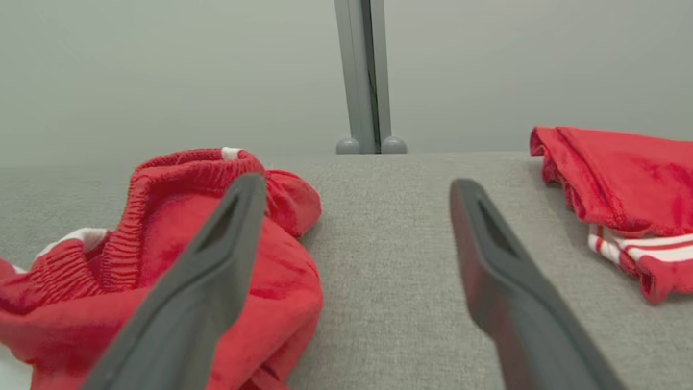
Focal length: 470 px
Q: Would you say the point at (x=115, y=319) sits under 13 cm away from the camera? Write 1 for yes and 0 for no.
A: 0
Q: What's the depth to the point at (x=340, y=198)?
A: approximately 35.8 cm
Q: From where the camera sits, does the point at (x=314, y=73) lie nearer than the point at (x=24, y=150)? Write 1 for yes and 0 for no.
A: 1
